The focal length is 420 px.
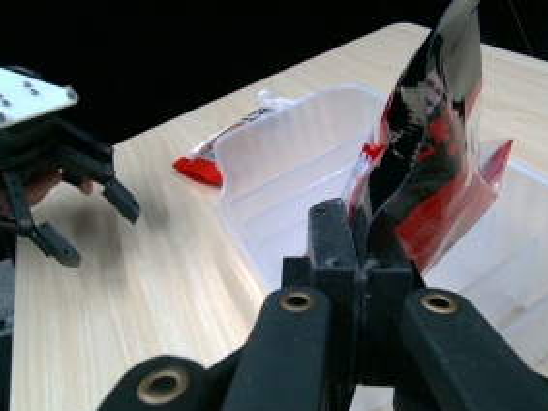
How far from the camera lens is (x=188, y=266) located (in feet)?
1.185

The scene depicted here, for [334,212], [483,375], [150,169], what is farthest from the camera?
[150,169]

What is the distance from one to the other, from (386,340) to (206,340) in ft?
0.797

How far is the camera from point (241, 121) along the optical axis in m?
0.535

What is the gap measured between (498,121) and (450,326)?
410mm

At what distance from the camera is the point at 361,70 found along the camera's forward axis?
564mm

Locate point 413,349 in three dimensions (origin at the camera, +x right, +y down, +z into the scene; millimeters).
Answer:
(22, 23, 65)

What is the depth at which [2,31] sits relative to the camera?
2.681 feet

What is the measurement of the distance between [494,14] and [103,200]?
53.53 inches

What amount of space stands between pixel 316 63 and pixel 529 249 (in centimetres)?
46.8

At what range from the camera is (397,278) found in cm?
7.5

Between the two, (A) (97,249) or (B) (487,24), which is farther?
(B) (487,24)

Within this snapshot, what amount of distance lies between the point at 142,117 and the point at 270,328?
3.236ft

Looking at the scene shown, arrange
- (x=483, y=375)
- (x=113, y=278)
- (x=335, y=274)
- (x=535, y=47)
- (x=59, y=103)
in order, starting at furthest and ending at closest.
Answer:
(x=535, y=47), (x=113, y=278), (x=59, y=103), (x=335, y=274), (x=483, y=375)

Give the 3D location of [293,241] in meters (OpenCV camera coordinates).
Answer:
(0.016, 0.028, 0.332)

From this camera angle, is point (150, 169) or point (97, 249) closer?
point (97, 249)

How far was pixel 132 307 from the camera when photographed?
0.343m

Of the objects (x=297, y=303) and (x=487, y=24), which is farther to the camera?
(x=487, y=24)

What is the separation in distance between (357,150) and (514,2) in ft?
4.217

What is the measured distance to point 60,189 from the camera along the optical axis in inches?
20.49

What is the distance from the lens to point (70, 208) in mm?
482

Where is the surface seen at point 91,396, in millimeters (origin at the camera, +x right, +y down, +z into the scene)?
(-122, 128, 291)

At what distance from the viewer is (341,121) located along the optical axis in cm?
35.0
